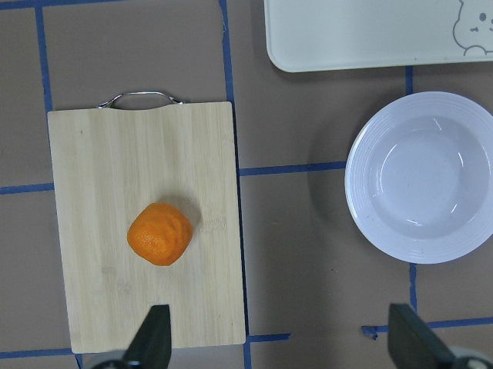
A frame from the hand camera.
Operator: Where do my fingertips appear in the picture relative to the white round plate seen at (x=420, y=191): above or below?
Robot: The fingertips appear below the white round plate seen at (x=420, y=191) in the picture.
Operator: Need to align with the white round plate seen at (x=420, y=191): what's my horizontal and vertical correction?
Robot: Needs 22.3 centimetres to the right and 1.4 centimetres up to point at the white round plate.
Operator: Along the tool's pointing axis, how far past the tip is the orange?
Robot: Approximately 26.7 centimetres.
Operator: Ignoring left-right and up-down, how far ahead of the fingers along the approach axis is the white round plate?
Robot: 33.0 centimetres ahead.
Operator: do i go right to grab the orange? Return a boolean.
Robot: false
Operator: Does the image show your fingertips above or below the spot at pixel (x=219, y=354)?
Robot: In the image, the fingertips are above the spot at pixel (x=219, y=354).
